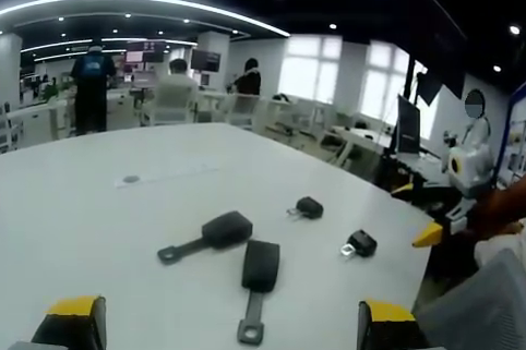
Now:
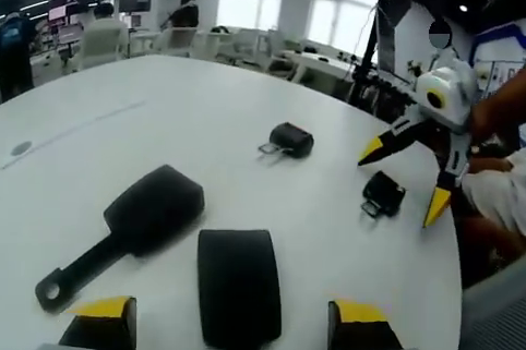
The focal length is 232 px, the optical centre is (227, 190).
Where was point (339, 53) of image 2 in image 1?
[387, 128]
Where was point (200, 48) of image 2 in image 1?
[261, 115]
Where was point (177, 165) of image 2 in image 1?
[241, 212]
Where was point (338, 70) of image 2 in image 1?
[380, 147]
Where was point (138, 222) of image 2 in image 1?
[219, 233]
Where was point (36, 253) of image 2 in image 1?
[153, 239]
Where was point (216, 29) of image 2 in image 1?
[277, 97]
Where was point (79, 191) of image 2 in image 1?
[180, 215]
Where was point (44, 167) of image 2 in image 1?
[152, 196]
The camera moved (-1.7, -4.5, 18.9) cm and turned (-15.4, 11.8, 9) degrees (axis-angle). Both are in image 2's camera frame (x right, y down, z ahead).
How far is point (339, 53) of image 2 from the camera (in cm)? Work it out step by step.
Match in image 1: (387, 128)
Lens distortion: too large to triangulate
Estimated depth ~ 252.1 cm
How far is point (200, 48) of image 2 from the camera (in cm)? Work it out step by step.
Match in image 1: (261, 115)
Lens distortion: too large to triangulate
Estimated depth ~ 275.6 cm
